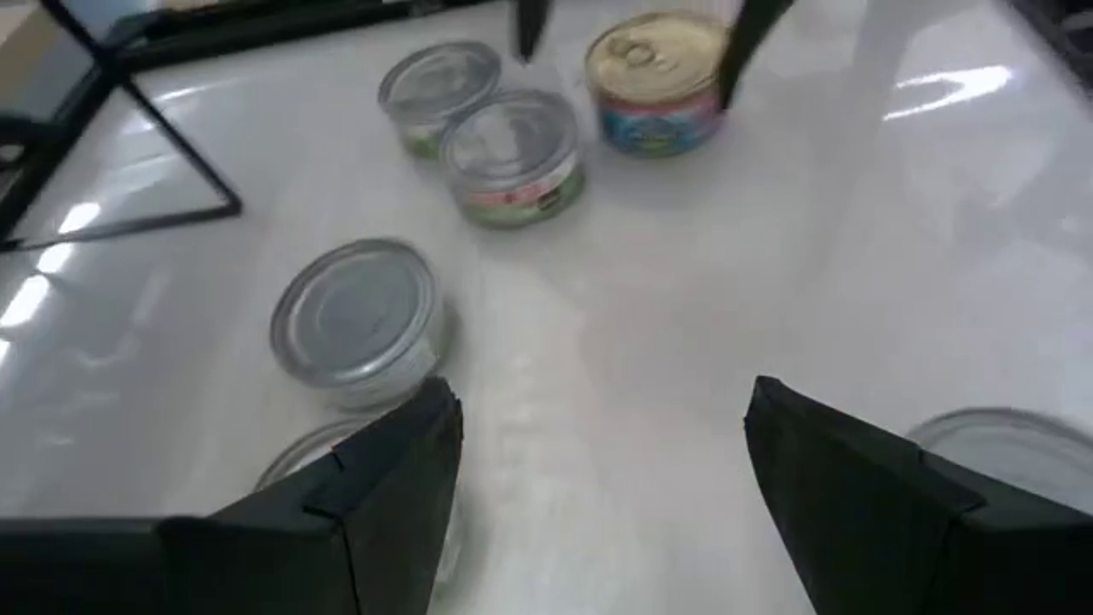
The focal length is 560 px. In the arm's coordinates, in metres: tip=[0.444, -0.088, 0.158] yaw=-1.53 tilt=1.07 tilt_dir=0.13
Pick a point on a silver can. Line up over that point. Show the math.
Silver can: pixel (359, 325)
Where the gripper would land: (640, 591)
Gap right in the image ≈ -0.120 m
Gap up in the image ≈ 0.111 m
Image right, in the arm's axes = (cos(yaw), sin(yaw)) = (cos(-1.53), sin(-1.53)) = (0.041, -0.999)
Image up, in the arm's axes = (-sin(yaw), cos(yaw)) = (0.999, 0.041)
Move = gap right × image right + gap up × image up = -0.120 × (0.041, -0.999) + 0.111 × (0.999, 0.041) = (0.106, 0.124) m
Goal = tip + move = (0.444, -0.088) + (0.106, 0.124) = (0.550, 0.036) m
Distance to move = √(0.106² + 0.124²) = 0.163 m
Lined up to begin with (within 0.02 m)? 0.163 ≥ 0.02, so no
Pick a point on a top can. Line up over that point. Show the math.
Top can: pixel (654, 57)
Where the gripper would land: (640, 591)
Gap right in the image ≈ 0.040 m
Gap up in the image ≈ 0.266 m
Image right, in the arm's axes = (cos(yaw), sin(yaw)) = (cos(-1.53), sin(-1.53)) = (0.041, -0.999)
Image up, in the arm's axes = (-sin(yaw), cos(yaw)) = (0.999, 0.041)
Move = gap right × image right + gap up × image up = 0.040 × (0.041, -0.999) + 0.266 × (0.999, 0.041) = (0.267, -0.029) m
Goal = tip + move = (0.444, -0.088) + (0.267, -0.029) = (0.711, -0.117) m
Distance to move = √(0.267² + (-0.029)²) = 0.269 m
Lined up to begin with (within 0.02 m)? 0.269 ≥ 0.02, so no
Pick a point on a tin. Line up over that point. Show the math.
Tin: pixel (509, 152)
Where the gripper would land: (640, 591)
Gap right in the image ≈ -0.048 m
Gap up in the image ≈ 0.216 m
Image right, in the arm's axes = (cos(yaw), sin(yaw)) = (cos(-1.53), sin(-1.53)) = (0.041, -0.999)
Image up, in the arm's axes = (-sin(yaw), cos(yaw)) = (0.999, 0.041)
Move = gap right × image right + gap up × image up = -0.048 × (0.041, -0.999) + 0.216 × (0.999, 0.041) = (0.214, 0.057) m
Goal = tip + move = (0.444, -0.088) + (0.214, 0.057) = (0.658, -0.031) m
Distance to move = √(0.214² + 0.057²) = 0.221 m
Lined up to begin with (within 0.02 m)? 0.221 ≥ 0.02, so no
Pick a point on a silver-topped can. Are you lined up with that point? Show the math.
Silver-topped can: pixel (446, 76)
Where the gripper would land: (640, 591)
Gap right in the image ≈ -0.093 m
Gap up in the image ≈ 0.300 m
Image right, in the arm's axes = (cos(yaw), sin(yaw)) = (cos(-1.53), sin(-1.53)) = (0.041, -0.999)
Image up, in the arm's axes = (-sin(yaw), cos(yaw)) = (0.999, 0.041)
Move = gap right × image right + gap up × image up = -0.093 × (0.041, -0.999) + 0.300 × (0.999, 0.041) = (0.296, 0.105) m
Goal = tip + move = (0.444, -0.088) + (0.296, 0.105) = (0.740, 0.017) m
Distance to move = √(0.296² + 0.105²) = 0.314 m
Lined up (within 0.02 m)? 0.314 ≥ 0.02, so no
